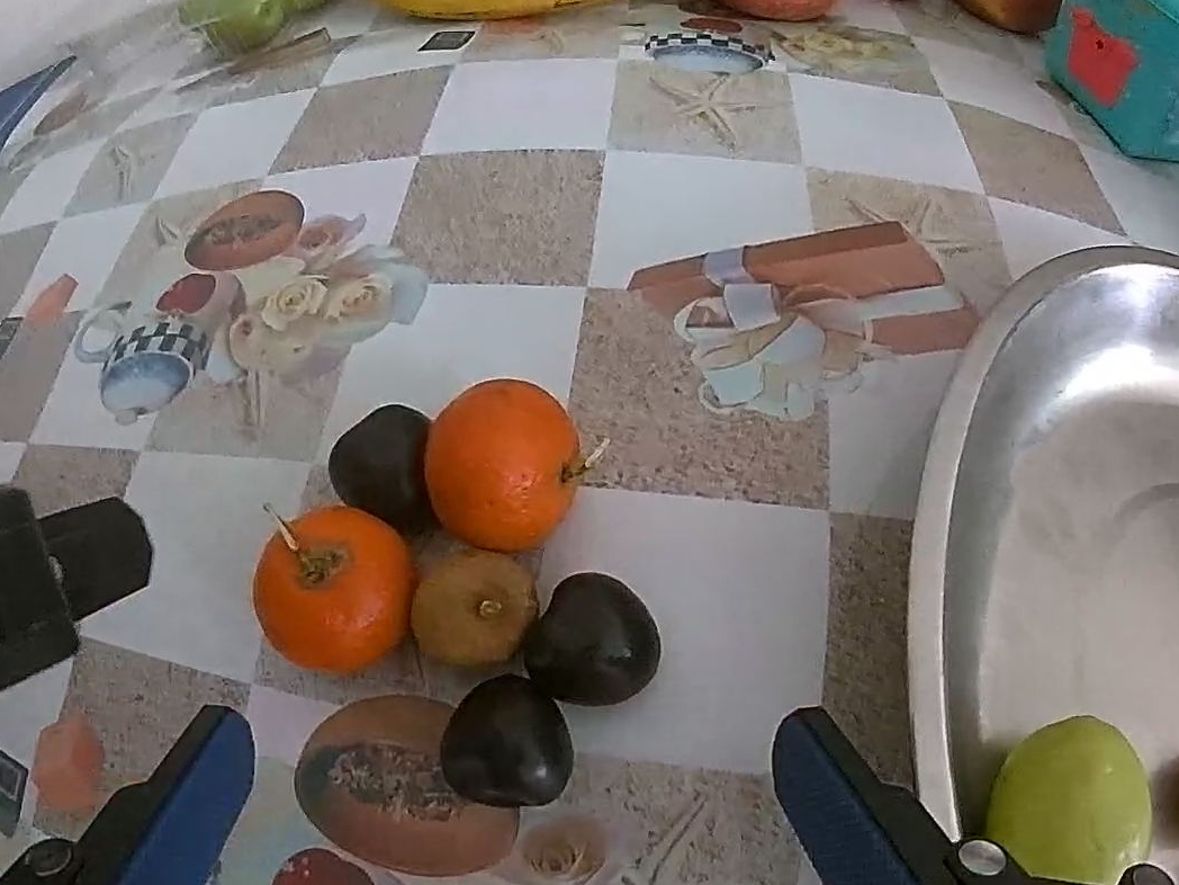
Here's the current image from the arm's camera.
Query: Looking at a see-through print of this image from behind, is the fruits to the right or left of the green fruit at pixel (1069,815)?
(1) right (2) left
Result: (1) right
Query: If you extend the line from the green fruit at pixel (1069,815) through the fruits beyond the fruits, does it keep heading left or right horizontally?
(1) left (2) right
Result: (1) left
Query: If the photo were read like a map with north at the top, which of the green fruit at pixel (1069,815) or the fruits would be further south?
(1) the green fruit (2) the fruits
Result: (1) the green fruit
